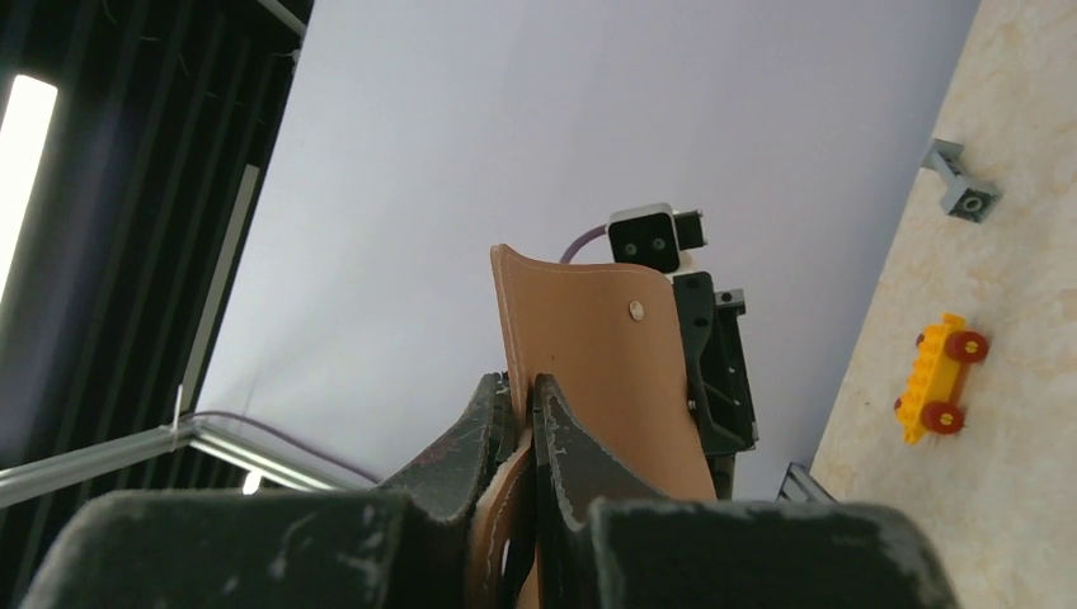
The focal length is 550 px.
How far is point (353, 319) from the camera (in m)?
0.873
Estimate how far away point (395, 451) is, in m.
0.866
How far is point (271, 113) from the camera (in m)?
2.346
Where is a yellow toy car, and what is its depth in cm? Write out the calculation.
Position in the image: (951, 348)
Edge pixels: (921, 437), (961, 317)
Span in pixels = sqrt((961 - 921)^2 + (437 - 317)^2) = 126 px
Physical span: about 11.0 cm
Distance from the camera = focal length * physical span / span in pixels = 550 * 11.0 / 126 = 48.0 cm
